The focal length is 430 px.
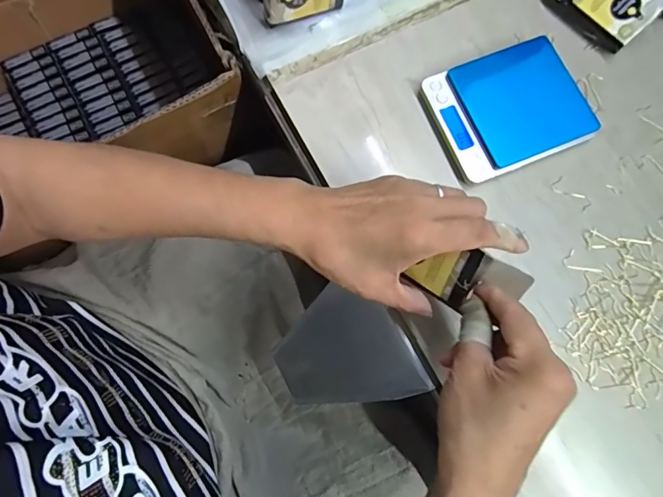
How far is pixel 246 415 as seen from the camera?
511mm

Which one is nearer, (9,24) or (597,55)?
(597,55)

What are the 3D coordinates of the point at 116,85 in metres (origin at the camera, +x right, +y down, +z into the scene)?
(-0.328, -0.250, 0.659)

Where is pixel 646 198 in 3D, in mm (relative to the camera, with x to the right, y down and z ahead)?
(273, -44, 373)

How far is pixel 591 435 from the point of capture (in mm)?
328

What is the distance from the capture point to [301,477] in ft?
1.430

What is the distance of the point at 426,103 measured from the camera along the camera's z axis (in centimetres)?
38.3

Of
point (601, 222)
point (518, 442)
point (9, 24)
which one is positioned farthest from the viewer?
point (9, 24)

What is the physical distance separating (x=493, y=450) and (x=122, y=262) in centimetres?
39.9

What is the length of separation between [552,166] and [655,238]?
0.104 meters

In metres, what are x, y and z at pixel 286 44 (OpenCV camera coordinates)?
(-0.042, -0.188, 0.396)

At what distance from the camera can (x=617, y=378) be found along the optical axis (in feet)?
1.106

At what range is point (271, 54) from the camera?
394mm

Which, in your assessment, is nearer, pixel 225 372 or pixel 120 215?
pixel 120 215

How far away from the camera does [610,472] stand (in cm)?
32.1

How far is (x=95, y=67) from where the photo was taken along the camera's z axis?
66.0cm

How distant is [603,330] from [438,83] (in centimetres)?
24.7

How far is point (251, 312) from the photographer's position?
52.0 cm

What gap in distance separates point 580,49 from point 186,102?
37.2cm

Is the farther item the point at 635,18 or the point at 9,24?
the point at 9,24

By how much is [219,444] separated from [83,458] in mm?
212

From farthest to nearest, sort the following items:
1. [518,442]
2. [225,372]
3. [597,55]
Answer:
[225,372], [597,55], [518,442]

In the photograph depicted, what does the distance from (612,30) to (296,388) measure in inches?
17.60
